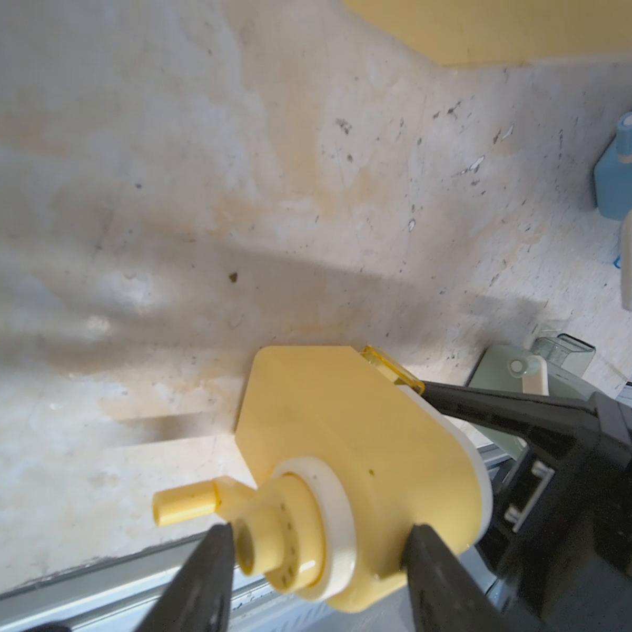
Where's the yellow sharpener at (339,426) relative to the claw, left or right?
right
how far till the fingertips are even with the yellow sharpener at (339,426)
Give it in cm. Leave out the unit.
2.0
